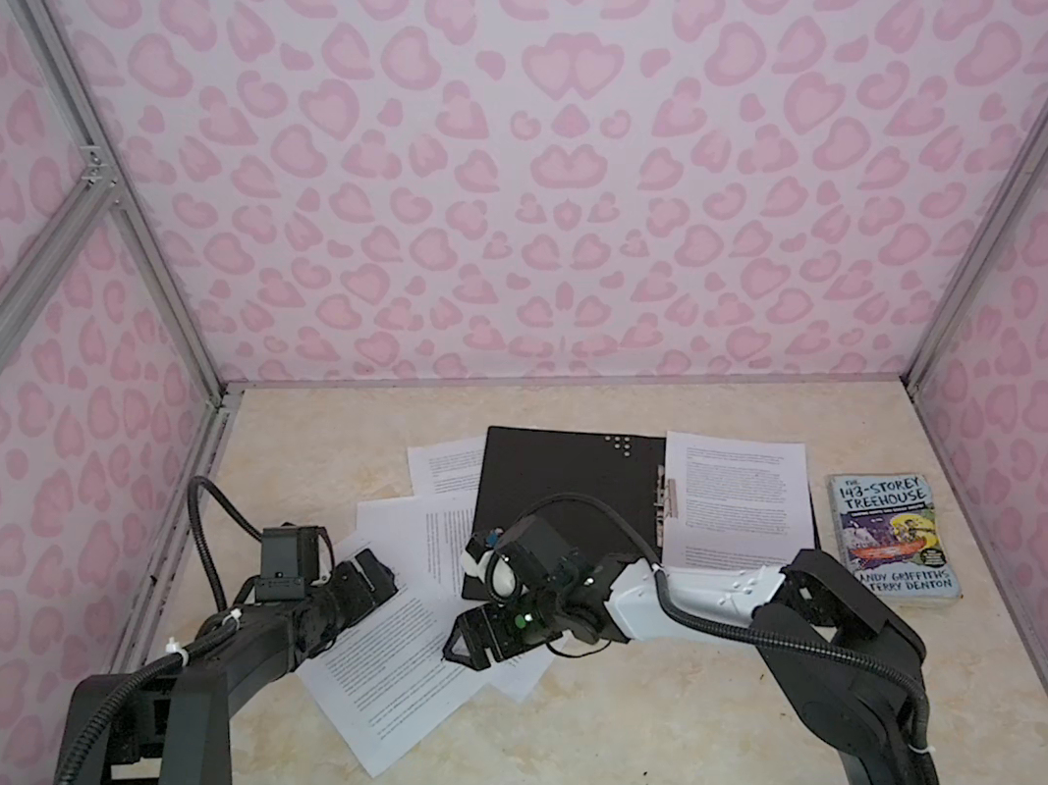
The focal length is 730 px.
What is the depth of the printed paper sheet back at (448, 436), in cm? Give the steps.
Edges: (413, 437), (484, 435)
Physical span ~ 11.3 cm
Span in the image = sqrt((484 - 413)**2 + (437 - 435)**2) = 71 px
Distance = focal length * physical span / span in the image = 730 * 11.3 / 71 = 116.2 cm
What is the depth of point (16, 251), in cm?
81.5
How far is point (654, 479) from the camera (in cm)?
109.6
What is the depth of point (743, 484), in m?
1.090
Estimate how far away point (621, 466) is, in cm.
112.3
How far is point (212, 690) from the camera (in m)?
0.468
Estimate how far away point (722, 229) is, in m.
1.062
